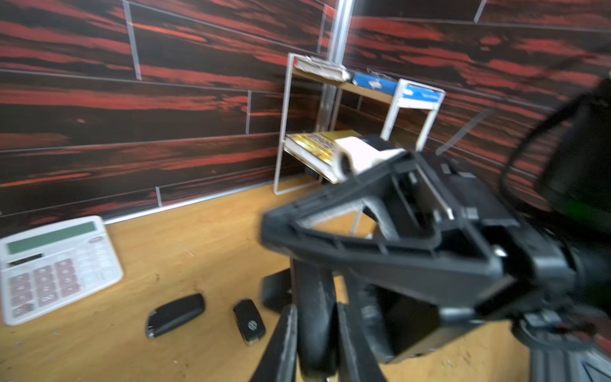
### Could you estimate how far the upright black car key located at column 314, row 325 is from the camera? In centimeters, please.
7.8 centimeters

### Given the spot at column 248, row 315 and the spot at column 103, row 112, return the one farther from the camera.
the spot at column 103, row 112

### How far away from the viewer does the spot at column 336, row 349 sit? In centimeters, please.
7.0 centimeters

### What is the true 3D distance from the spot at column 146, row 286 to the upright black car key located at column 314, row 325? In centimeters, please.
40.8 centimeters

